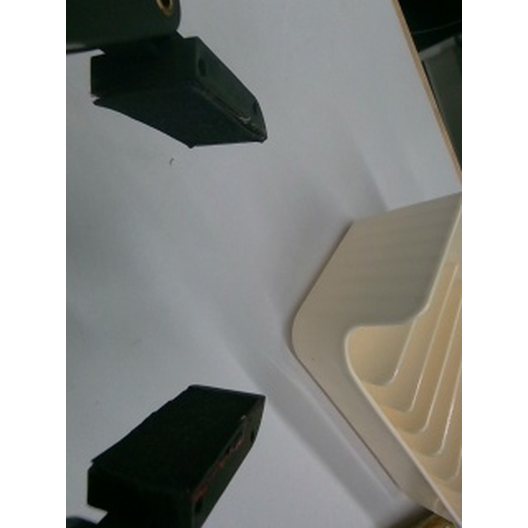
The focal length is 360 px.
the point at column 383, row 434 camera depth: 237 mm
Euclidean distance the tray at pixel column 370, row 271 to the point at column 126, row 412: 150 mm
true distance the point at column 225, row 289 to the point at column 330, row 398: 115 mm
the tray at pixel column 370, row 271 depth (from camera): 218 mm
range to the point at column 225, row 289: 205 mm
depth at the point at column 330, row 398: 255 mm
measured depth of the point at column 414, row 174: 374 mm
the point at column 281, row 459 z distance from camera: 230 mm
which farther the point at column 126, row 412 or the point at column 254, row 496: The point at column 254, row 496
